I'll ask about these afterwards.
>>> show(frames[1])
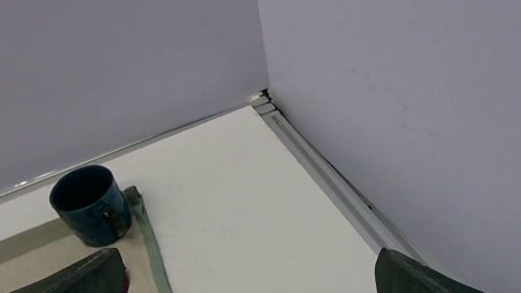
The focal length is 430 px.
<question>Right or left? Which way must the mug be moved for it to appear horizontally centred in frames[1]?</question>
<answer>Right.</answer>
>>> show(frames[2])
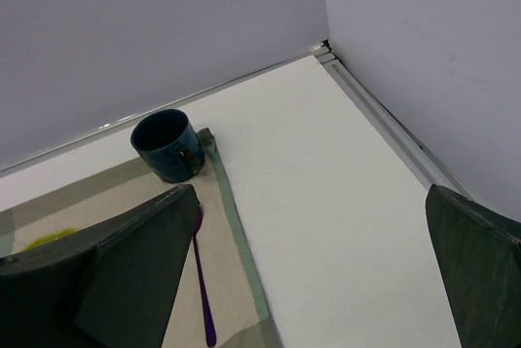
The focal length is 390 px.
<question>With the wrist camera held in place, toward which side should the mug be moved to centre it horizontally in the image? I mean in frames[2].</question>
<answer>Right.</answer>
